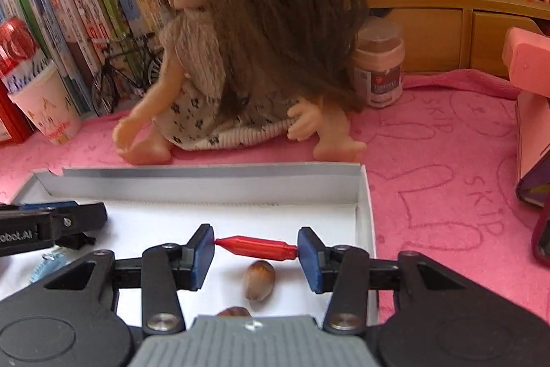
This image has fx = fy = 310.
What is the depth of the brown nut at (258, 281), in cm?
16.5
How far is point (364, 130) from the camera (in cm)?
25.0
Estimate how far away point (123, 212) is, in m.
0.23
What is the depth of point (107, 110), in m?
0.38
